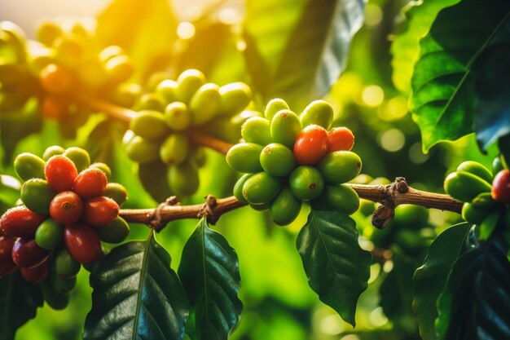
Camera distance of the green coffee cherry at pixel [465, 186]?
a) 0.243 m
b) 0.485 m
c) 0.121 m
a

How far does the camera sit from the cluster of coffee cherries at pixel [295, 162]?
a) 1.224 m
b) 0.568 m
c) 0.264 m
c

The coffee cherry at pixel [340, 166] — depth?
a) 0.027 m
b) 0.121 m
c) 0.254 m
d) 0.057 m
c

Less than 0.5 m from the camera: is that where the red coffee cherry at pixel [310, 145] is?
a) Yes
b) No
a

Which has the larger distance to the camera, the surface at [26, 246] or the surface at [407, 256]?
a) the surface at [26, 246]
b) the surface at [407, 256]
b

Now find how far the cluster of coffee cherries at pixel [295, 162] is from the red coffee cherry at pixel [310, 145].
0.011 m.

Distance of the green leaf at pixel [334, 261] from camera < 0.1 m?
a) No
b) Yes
a

